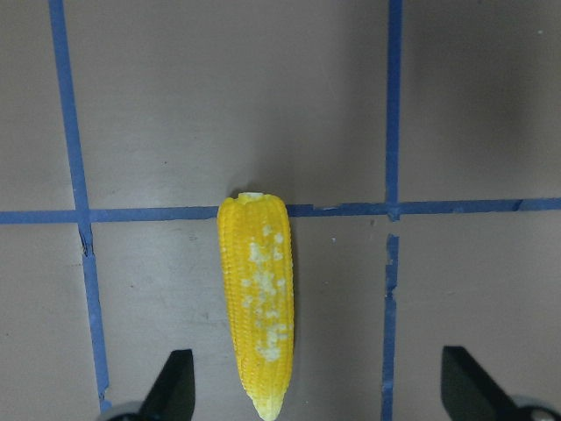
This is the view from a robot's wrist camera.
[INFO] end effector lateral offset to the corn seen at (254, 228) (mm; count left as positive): +32
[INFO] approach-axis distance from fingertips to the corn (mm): 112
